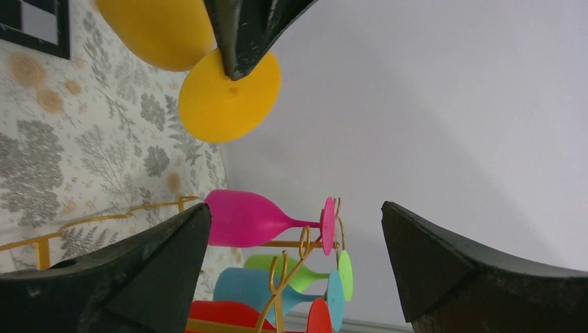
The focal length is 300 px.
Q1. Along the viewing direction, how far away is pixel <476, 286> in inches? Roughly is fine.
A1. 3 in

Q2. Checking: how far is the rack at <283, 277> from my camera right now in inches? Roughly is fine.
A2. 10 in

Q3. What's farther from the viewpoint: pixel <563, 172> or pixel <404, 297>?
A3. pixel <563, 172>

